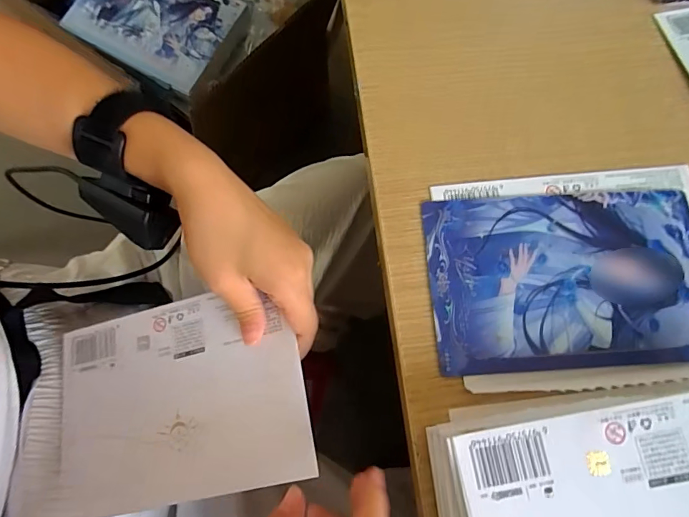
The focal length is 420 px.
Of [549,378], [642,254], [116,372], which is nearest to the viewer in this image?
[549,378]

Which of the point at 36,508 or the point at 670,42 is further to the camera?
the point at 670,42

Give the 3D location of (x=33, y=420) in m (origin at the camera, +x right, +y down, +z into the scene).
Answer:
(-0.209, 0.110, 0.290)

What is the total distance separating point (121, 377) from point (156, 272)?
146 millimetres

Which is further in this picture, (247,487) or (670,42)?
(670,42)

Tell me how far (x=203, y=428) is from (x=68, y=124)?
0.668 feet

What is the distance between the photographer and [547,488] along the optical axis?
19.6 cm

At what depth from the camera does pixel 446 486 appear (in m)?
0.21

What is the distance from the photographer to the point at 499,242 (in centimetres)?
26.1

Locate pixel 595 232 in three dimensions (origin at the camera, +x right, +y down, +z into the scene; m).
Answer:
(0.159, -0.016, 0.263)

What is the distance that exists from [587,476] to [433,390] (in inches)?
3.24

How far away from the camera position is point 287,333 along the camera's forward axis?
0.878 feet

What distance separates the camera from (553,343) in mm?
240

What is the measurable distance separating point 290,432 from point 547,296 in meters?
0.17

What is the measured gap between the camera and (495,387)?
234 mm

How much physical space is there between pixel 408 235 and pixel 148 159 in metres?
0.16

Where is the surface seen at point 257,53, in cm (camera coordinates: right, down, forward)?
(-13.2, -31.4, 66.2)

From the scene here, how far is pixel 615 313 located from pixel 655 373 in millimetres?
38

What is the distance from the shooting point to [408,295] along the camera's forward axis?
25.3 cm

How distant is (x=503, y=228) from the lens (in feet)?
0.87

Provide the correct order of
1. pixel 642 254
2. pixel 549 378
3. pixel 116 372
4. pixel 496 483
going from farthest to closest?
pixel 116 372 → pixel 642 254 → pixel 549 378 → pixel 496 483

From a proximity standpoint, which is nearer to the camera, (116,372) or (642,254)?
(642,254)

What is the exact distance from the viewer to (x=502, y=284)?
0.826 feet
